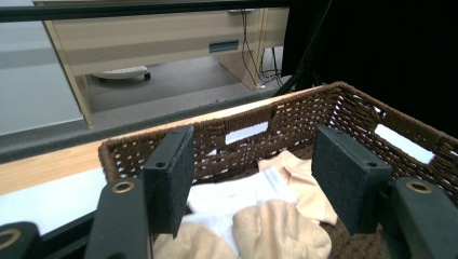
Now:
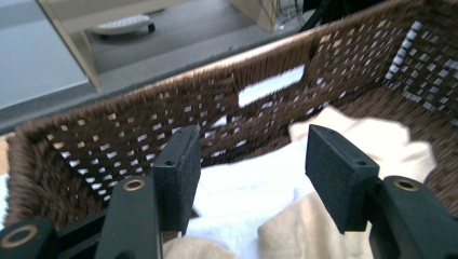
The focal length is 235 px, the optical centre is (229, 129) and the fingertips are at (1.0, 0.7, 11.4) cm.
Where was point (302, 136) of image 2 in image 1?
[266, 168]
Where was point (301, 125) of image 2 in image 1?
[267, 161]
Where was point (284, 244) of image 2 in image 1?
[248, 224]
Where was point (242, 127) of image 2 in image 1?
[226, 158]
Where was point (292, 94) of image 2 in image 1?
[260, 139]
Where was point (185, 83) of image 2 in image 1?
[196, 126]
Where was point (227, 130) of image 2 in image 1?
[216, 159]
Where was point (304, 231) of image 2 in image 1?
[261, 220]
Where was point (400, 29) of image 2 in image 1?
[329, 104]
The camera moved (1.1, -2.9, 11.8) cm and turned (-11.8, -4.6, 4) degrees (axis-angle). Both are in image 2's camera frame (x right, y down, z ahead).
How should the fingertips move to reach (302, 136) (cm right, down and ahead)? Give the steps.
Match in image 1: (266, 168)
Lens distortion: small
Corrected for the turn = (266, 168) rotated by (11.8, 4.6, -4) degrees = (286, 116)
Disparity in y = 116 - 136 = -20 px
Pixels from centre = 116 - 129 = -13 px
Depth = (focal length * move down - pixels from centre * move ahead) / disparity = (235 * (-2.9) - (-13) * 11.8) / (-20) = (-681.5 - (-153.4)) / (-20) = -528.1 / (-20) = 26.4 cm
Right of the camera = (x - centre x) * depth / focal length = (302 - 229) * 26.4 / 235 = 8.2 cm
Down from the camera = (y - centre y) * depth / focal length = (136 - 129) * 26.4 / 235 = 0.8 cm
Offset = (right, down, depth) - fingertips = (8.2, 0.8, 26.4) - (1.0, 0.7, 11.4) = (7.2, 0.1, 15.0) cm
Between the fingers? no
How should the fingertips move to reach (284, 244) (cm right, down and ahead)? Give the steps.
Match in image 1: (248, 224)
Lens distortion: small
Corrected for the turn = (248, 224) rotated by (11.8, 4.6, -4) degrees = (270, 170)
Disparity in y = 170 - 244 = -74 px
Pixels from centre = 170 - 129 = 41 px
Depth = (focal length * move down - pixels from centre * move ahead) / disparity = (235 * (-2.9) - 41 * 11.8) / (-74) = (-681.5 - 483.8) / (-74) = -1165.3 / (-74) = 15.7 cm
Right of the camera = (x - centre x) * depth / focal length = (284 - 229) * 15.7 / 235 = 3.7 cm
Down from the camera = (y - centre y) * depth / focal length = (244 - 129) * 15.7 / 235 = 7.7 cm
Offset = (right, down, depth) - fingertips = (3.7, 7.7, 15.7) - (1.0, 0.7, 11.4) = (2.7, 7.0, 4.3) cm
Between the fingers? no
